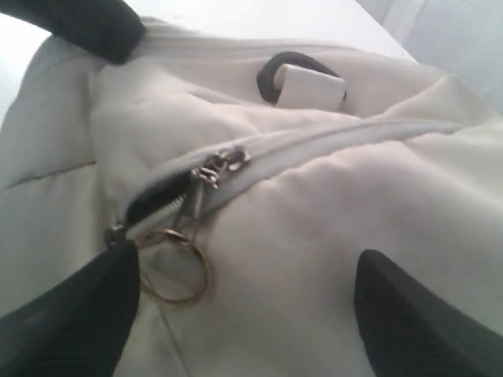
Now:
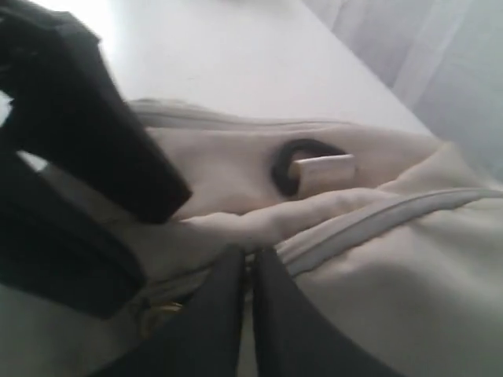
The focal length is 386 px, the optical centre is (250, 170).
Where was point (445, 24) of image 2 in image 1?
out of view
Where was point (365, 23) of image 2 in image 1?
out of view
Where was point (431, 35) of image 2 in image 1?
out of view
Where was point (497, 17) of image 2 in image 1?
out of view
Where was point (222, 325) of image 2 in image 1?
on the gripper
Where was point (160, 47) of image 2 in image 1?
out of view
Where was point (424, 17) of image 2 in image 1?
out of view
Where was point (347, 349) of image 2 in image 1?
on the gripper
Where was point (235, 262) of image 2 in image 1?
on the gripper
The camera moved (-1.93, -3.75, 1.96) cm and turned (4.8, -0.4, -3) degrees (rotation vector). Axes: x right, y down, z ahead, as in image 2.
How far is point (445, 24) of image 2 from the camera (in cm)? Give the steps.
Same point in image 1: out of view, so can't triangulate
Depth ≈ 57.3 cm
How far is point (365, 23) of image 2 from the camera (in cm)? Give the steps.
Same point in image 1: out of view, so can't triangulate
Depth ≈ 71.5 cm
